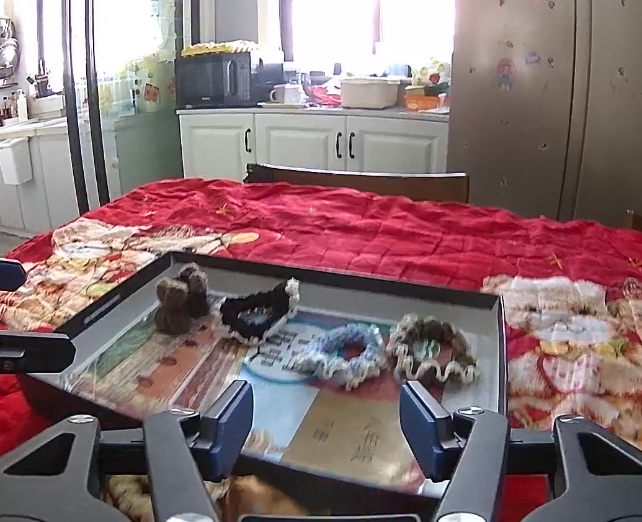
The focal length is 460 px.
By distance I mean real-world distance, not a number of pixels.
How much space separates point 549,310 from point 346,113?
1.623m

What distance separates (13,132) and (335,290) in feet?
10.047

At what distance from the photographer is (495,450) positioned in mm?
76

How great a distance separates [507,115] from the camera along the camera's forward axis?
1.308 metres

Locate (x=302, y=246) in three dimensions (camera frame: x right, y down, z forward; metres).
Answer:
(-0.022, -0.018, 0.552)

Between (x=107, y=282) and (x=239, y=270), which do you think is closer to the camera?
(x=239, y=270)

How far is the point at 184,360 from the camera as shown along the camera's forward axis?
1.104 feet

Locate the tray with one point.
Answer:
[496,347]

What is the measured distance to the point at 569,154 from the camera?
1.268 metres

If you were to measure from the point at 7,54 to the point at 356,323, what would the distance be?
408.1 centimetres

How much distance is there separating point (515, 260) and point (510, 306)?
0.377ft

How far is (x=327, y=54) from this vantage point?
2.267m

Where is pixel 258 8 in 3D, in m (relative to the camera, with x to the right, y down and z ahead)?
(-0.331, -1.339, 2.179)

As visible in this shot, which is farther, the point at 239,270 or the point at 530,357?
the point at 239,270

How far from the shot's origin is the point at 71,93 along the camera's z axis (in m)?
1.679

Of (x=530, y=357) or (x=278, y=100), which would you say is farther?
(x=278, y=100)

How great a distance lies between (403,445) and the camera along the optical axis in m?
0.256

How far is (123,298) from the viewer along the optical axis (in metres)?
0.386
